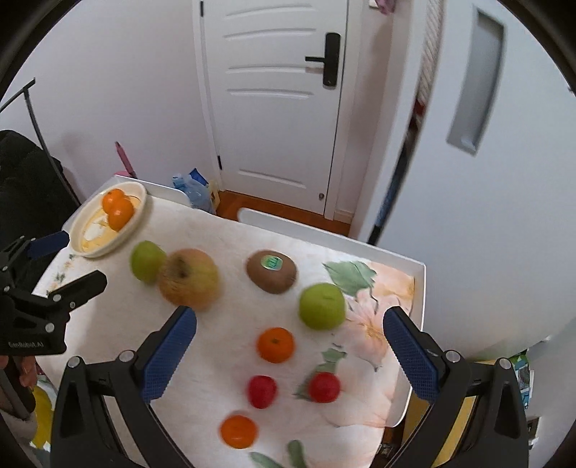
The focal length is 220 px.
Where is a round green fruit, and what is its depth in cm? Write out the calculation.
Pixel: (323, 302)
Opposite edges: (299, 306), (345, 306)
Span in the image = 345 - 299 = 46 px
Real span ≈ 4.6 cm
Depth = focal length × real span / span in the image = 220 × 4.6 / 46 = 22.0 cm
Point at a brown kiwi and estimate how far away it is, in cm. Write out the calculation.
Pixel: (273, 272)
Opposite edges: (250, 256), (292, 284)
Span in the image = √((292 - 250)² + (284 - 256)²) = 50 px
Real span ≈ 6.0 cm
Depth = focal length × real span / span in the image = 220 × 6.0 / 50 = 26.4 cm
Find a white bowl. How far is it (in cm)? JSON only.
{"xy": [133, 189], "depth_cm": 37.2}
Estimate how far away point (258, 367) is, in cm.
20.7
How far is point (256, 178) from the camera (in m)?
1.39
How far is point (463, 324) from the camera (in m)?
0.43
